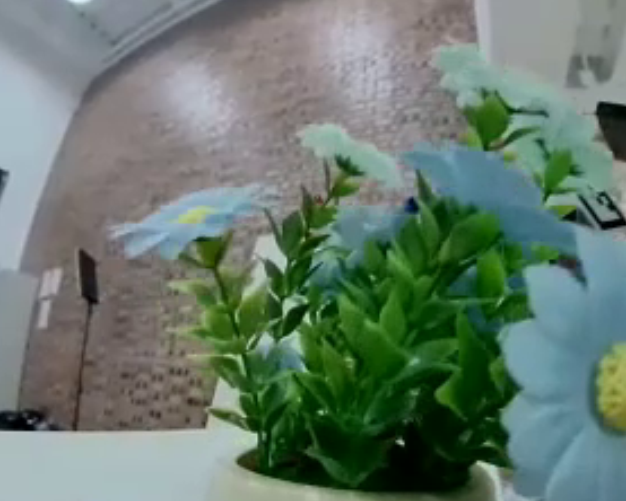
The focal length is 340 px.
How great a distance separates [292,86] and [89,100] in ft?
12.713

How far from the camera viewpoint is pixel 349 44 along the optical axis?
104.00 inches

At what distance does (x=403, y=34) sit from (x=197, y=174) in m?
1.855

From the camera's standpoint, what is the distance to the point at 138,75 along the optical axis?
4141 millimetres

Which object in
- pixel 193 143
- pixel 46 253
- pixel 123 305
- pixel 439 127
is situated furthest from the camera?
pixel 46 253

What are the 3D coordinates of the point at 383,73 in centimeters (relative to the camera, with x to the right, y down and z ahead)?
(46.1, -124.5, 234.9)

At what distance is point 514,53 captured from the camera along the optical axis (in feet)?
5.062

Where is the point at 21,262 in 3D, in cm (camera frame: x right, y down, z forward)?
(-375.3, -5.5, 380.0)

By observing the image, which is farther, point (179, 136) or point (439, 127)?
point (179, 136)

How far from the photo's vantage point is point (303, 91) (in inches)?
101.68

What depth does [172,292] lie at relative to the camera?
230.3cm

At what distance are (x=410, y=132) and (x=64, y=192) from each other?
3.965 meters

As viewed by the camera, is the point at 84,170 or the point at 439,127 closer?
the point at 439,127

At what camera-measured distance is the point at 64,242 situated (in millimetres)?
3343

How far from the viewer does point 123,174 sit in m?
3.247

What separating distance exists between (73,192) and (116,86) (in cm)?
168.6

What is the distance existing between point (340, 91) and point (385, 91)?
33.1cm

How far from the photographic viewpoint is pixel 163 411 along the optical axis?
194.3cm

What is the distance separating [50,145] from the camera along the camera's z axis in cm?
443.7

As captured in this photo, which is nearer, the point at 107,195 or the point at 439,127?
the point at 439,127

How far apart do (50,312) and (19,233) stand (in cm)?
175.6

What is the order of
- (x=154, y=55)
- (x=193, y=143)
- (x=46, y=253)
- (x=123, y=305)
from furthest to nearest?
1. (x=154, y=55)
2. (x=46, y=253)
3. (x=193, y=143)
4. (x=123, y=305)

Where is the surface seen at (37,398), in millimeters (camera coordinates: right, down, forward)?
(-2744, 1268, 2655)
